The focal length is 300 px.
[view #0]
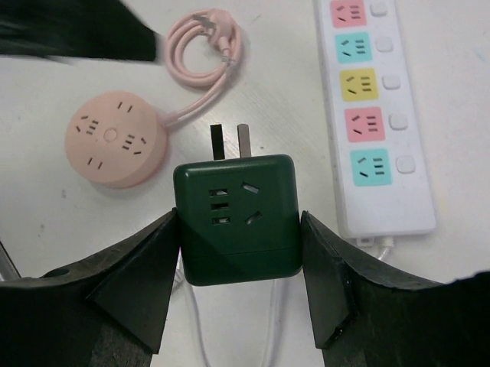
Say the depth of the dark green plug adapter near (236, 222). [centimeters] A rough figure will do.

Looks like 13 cm.

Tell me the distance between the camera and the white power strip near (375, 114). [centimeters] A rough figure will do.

Looks like 28 cm.

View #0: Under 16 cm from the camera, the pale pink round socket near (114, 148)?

Nope.

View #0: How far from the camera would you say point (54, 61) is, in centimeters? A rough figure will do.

The depth is 37 cm.

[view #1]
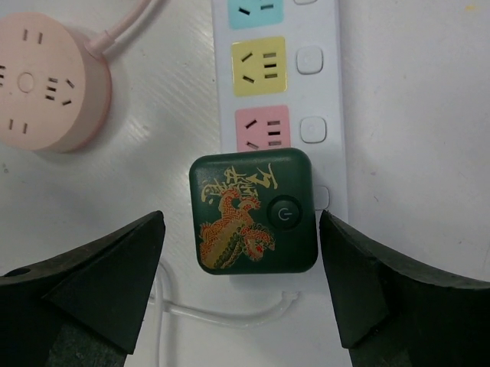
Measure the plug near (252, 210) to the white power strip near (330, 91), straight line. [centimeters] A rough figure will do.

Roughly 9 cm.

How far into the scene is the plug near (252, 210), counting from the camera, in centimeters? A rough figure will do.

About 13 cm.

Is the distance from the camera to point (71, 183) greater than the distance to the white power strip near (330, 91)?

Yep.

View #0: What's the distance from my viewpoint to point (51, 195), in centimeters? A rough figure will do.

33 cm from the camera.

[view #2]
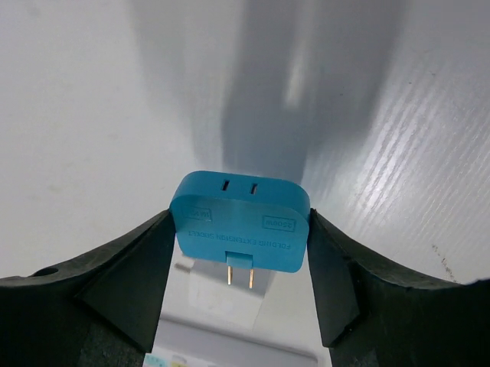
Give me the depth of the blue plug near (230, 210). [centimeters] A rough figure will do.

Maybe 13 cm.

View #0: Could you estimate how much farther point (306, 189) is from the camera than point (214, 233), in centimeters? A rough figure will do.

The gap is 17 cm.

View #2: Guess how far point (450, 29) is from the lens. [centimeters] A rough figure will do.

About 11 cm from the camera.

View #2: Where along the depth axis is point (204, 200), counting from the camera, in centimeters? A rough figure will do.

Around 13 cm.

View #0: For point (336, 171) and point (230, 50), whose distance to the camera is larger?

Point (230, 50) is more distant.

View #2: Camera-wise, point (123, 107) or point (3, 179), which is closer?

Point (123, 107) is nearer.

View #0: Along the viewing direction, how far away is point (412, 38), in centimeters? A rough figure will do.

It's 33 cm away.

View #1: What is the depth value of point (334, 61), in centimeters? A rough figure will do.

The camera is 18 cm from point (334, 61).

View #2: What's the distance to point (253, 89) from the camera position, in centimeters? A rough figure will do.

Somewhere near 15 cm.

